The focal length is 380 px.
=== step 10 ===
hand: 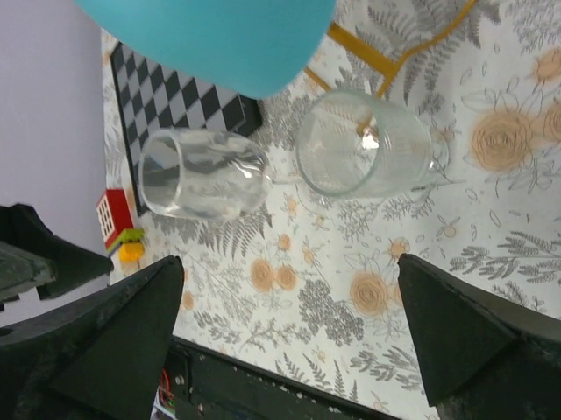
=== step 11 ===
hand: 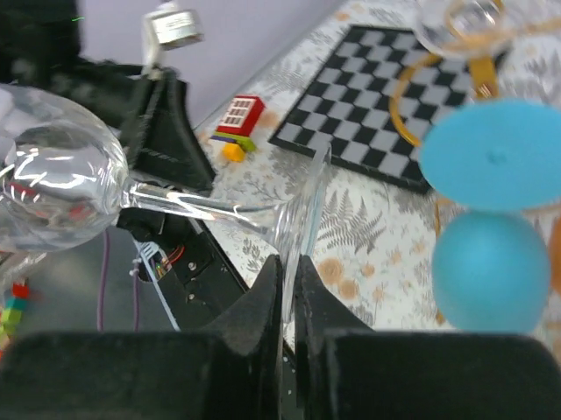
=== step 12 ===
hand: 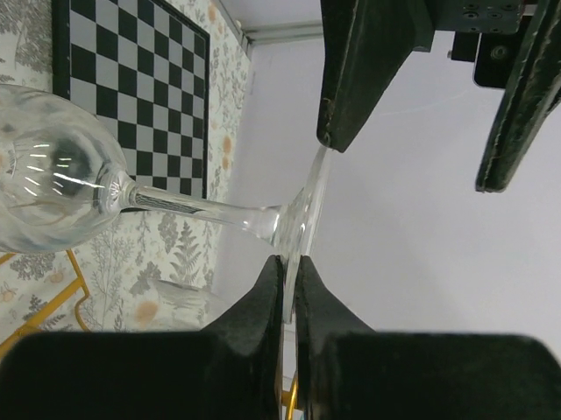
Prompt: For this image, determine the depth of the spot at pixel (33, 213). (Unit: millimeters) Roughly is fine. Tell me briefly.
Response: About 137mm from the camera.

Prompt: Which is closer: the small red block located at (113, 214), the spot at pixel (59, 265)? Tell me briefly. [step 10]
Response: The spot at pixel (59, 265), by the look of it.

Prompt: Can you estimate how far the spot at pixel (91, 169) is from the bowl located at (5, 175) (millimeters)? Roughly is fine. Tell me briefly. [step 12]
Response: 26mm

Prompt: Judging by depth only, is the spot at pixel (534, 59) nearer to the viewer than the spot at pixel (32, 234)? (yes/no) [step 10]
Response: Yes.

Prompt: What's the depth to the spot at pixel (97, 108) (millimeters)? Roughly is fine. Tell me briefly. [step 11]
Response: I'd estimate 353mm.

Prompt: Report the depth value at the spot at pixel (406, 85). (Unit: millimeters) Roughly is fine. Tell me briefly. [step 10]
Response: About 321mm.

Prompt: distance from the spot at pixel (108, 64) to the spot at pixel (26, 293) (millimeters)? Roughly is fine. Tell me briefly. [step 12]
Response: It's about 287mm.

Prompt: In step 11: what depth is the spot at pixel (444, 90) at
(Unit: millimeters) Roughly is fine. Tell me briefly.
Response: I'd estimate 605mm.

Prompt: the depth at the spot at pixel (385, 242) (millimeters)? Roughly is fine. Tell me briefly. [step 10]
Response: 337mm.

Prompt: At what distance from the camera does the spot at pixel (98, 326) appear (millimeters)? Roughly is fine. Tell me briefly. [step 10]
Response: The camera is 86mm from the spot at pixel (98, 326).

